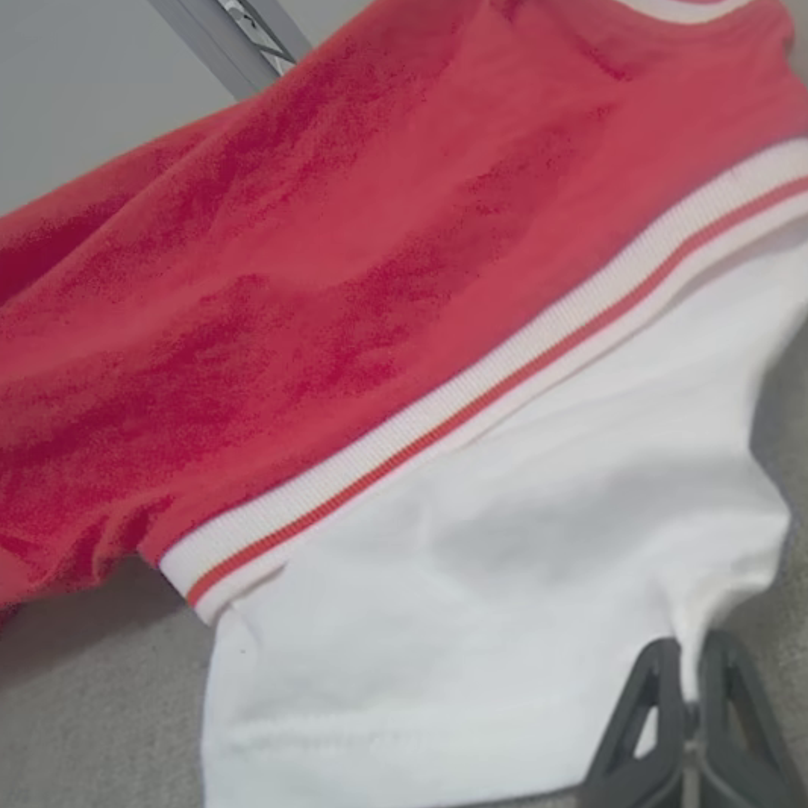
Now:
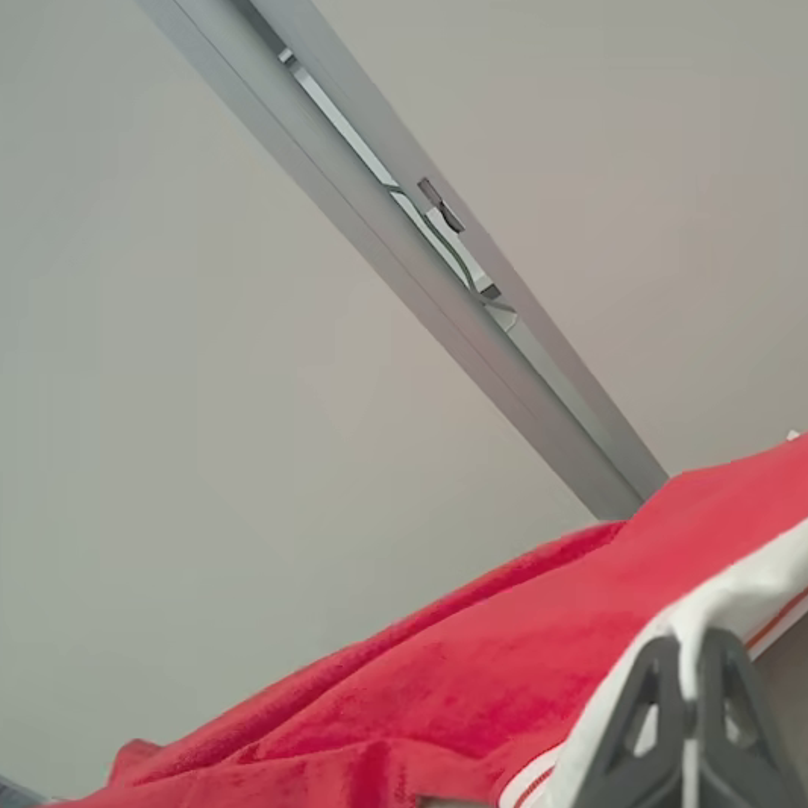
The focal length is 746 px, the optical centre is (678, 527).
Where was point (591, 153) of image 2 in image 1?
out of view
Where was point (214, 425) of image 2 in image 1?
out of view
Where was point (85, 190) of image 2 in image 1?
out of view
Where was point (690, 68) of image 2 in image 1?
out of view
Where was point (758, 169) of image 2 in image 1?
out of view
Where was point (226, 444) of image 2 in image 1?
out of view
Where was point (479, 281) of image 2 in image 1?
out of view
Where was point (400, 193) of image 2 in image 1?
out of view
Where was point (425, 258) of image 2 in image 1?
out of view
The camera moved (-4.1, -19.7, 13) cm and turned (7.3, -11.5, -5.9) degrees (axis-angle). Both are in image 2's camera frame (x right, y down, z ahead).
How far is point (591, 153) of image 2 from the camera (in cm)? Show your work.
In image 1: out of view, so can't triangulate
Depth ≈ 41.1 cm
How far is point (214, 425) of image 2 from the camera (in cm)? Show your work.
In image 1: out of view, so can't triangulate
Depth ≈ 56.0 cm
